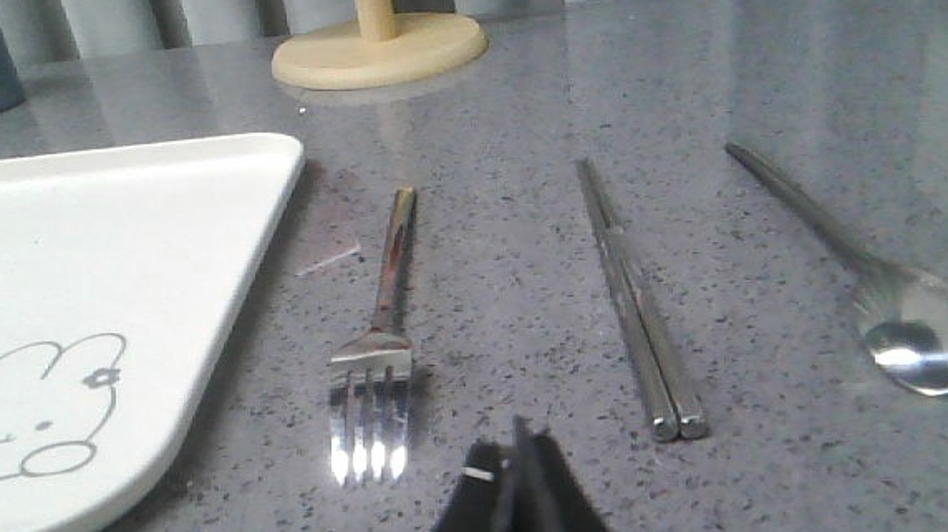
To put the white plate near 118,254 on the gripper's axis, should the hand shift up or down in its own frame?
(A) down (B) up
A

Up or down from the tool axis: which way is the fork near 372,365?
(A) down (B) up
A

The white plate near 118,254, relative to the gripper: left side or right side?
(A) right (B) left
B

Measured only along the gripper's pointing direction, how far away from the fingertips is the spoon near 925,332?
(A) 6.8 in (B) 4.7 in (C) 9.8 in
B

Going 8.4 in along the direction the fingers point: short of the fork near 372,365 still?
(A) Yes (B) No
B

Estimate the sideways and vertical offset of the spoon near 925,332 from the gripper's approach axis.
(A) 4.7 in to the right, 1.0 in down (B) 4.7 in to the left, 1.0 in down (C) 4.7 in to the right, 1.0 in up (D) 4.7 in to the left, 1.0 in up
A

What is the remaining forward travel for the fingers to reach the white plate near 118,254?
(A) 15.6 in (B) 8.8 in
B

